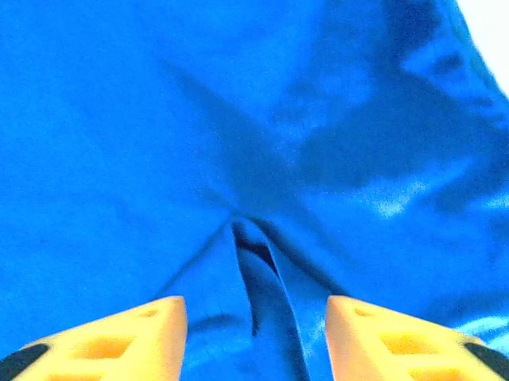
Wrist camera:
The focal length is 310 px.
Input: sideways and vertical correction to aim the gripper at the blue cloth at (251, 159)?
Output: left 0.2 cm / up 2.8 cm
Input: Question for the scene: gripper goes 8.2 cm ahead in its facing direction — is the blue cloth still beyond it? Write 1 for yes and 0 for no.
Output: 0
